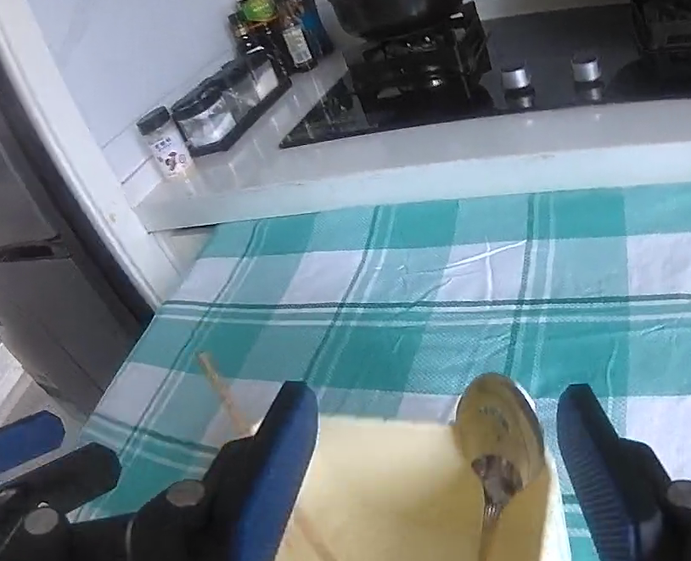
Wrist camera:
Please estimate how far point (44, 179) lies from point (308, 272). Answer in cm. 49.9 centimetres
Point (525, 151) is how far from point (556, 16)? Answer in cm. 47.4 centimetres
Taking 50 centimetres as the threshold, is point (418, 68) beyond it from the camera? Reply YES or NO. YES
